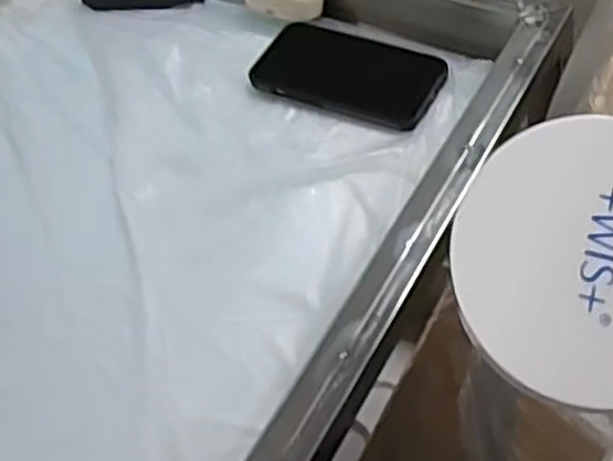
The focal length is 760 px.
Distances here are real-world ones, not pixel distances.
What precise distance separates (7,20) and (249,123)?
28.3cm

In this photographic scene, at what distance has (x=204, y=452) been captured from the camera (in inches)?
18.44

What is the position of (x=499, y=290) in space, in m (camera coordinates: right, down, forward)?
(0.050, 0.015, 0.191)

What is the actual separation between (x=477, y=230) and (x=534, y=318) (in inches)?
1.06

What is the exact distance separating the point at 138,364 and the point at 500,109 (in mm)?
283

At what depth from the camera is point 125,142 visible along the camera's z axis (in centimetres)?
62.6

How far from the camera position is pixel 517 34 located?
0.554 meters

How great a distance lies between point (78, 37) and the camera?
2.360 feet

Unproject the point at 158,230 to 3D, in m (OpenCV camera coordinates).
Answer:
(-0.096, -0.002, 0.568)

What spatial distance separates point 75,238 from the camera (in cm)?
58.1

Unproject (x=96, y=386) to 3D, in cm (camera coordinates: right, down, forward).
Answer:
(-12.0, 9.2, 51.7)

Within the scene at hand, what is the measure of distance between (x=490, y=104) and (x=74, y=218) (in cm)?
30.4

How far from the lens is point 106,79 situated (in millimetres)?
675

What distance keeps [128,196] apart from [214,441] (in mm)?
204

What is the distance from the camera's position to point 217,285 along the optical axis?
53.1 cm

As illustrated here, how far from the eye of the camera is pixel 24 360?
21.28 inches

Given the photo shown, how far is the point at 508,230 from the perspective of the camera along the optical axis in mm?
195
